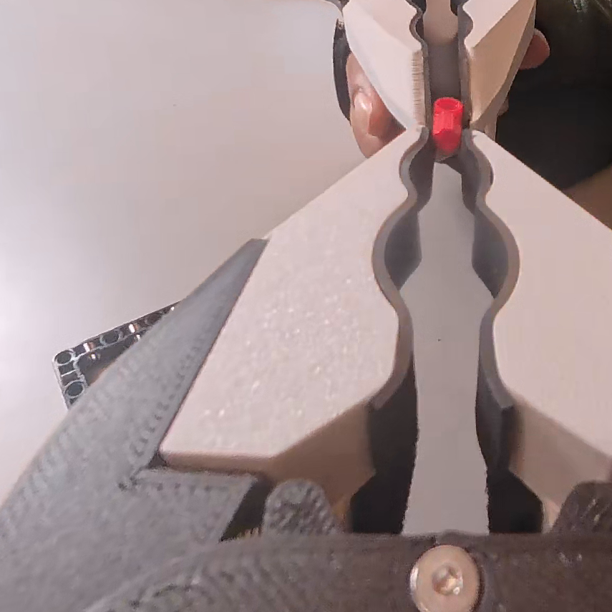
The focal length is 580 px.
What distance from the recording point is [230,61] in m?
0.42

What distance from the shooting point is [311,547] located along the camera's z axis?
0.06 meters

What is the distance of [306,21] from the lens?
0.46 metres

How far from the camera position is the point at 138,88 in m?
0.39

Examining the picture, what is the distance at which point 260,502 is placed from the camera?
6.9 cm

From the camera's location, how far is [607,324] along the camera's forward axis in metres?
0.07

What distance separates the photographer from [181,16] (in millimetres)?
467

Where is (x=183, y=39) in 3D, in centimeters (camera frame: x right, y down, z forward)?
(-9.0, -20.5, 44.1)

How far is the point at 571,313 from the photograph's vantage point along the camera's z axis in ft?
0.26

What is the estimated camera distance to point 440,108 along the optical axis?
0.475 feet

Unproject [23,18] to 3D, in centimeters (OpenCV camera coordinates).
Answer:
(-20.5, -22.0, 46.2)

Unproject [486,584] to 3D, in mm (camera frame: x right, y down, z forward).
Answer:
(17, 24, 54)
